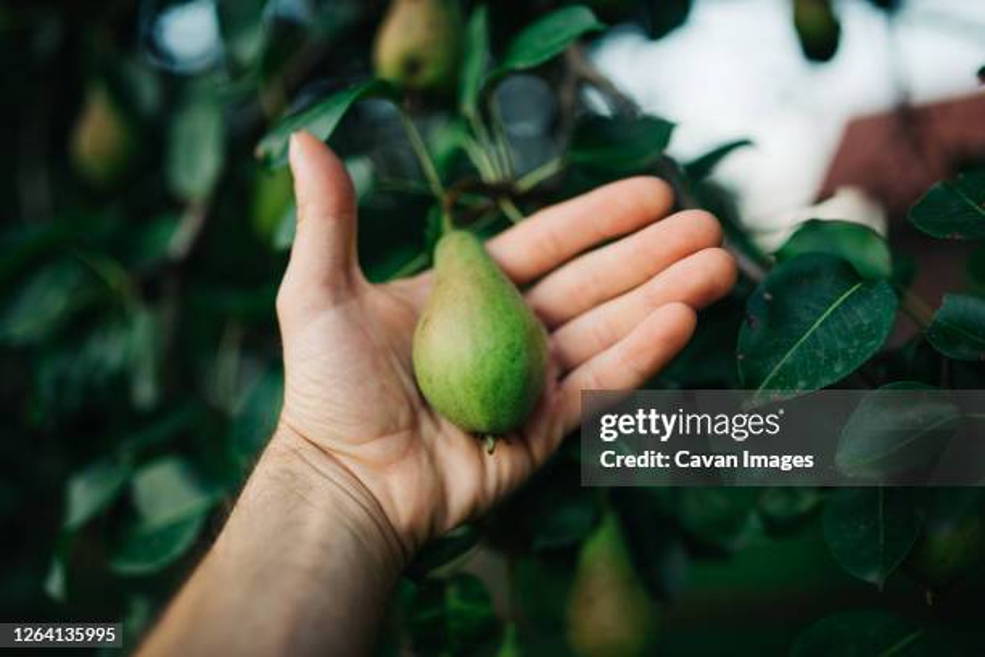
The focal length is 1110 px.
Grasp planning: width of the green leaf at pixel column 811, row 326?
(1) 3 centimeters (2) 5 centimeters

(2) 5 centimeters

How big is the unripe pear at pixel column 478, row 342 along its longest side?
(1) 8 centimeters (2) 5 centimeters

(1) 8 centimeters

the unripe pear at pixel column 478, row 342 broader than 7 centimeters
(1) No (2) Yes

(1) No

Depth to the green leaf at pixel column 811, row 326, please.
(1) 40 centimeters (2) 19 centimeters (3) 9 centimeters

(1) 40 centimeters

